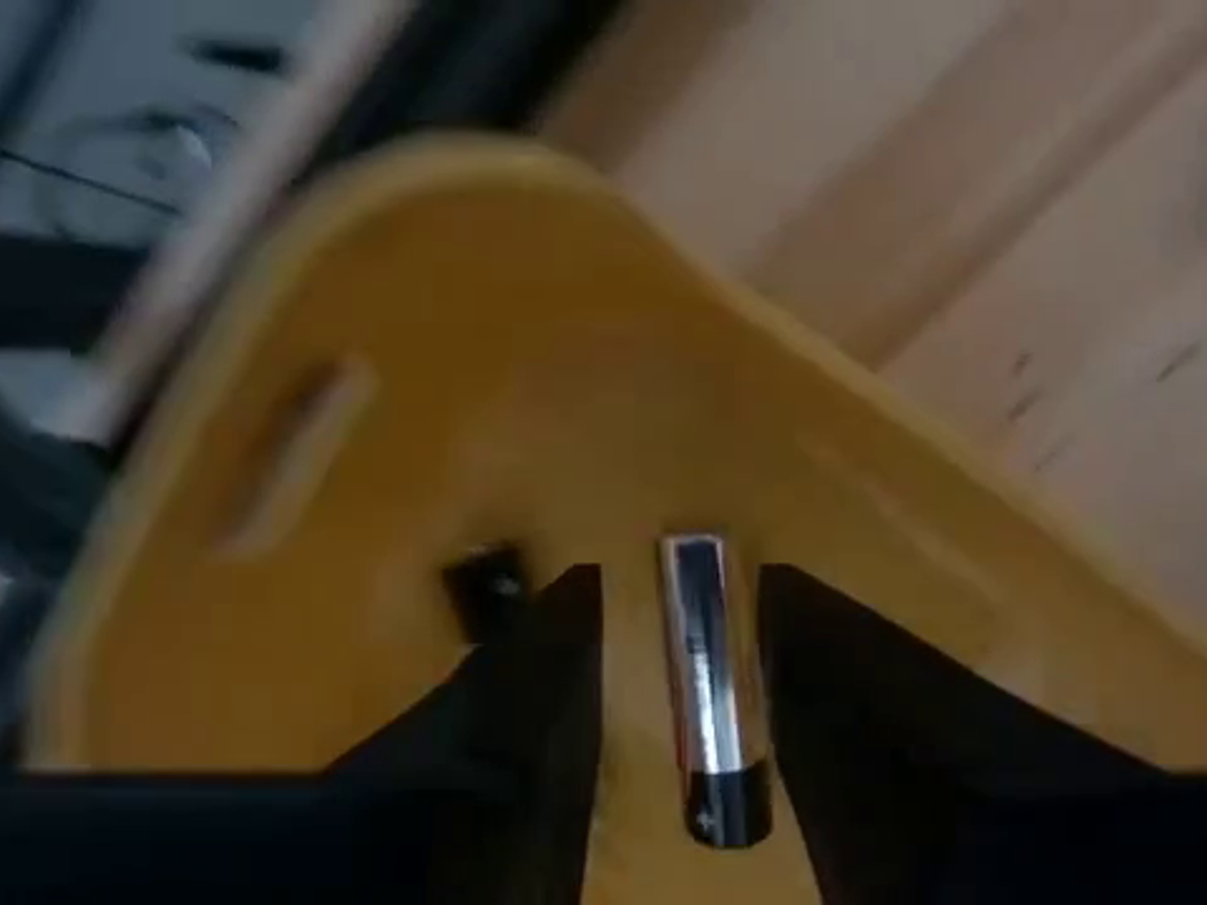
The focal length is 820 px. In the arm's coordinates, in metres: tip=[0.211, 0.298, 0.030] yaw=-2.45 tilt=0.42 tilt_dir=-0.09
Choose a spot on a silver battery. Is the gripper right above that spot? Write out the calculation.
Silver battery: at (700, 692)
Spot straight below the gripper: (686, 590)
Offset right in the image ~ 0.002 m
Offset up in the image ~ -0.013 m
Image right, in the arm's axes = (cos(yaw), sin(yaw)) = (cos(-2.45), sin(-2.45)) = (-0.770, -0.638)
Image up, in the arm's axes = (-sin(yaw), cos(yaw)) = (0.638, -0.770)
Move = offset right * image right + offset up * image up = 0.002 * (-0.770, -0.638) + (-0.013) * (0.638, -0.770) = (-0.010, 0.009) m
Target = tip + move = (0.211, 0.298) + (-0.010, 0.009) = (0.201, 0.307) m
Length of the move = sqrt((-0.010)**2 + 0.009**2) = 0.013 m
Lined up (within 0.02 m)? 0.013 < 0.02, so yes
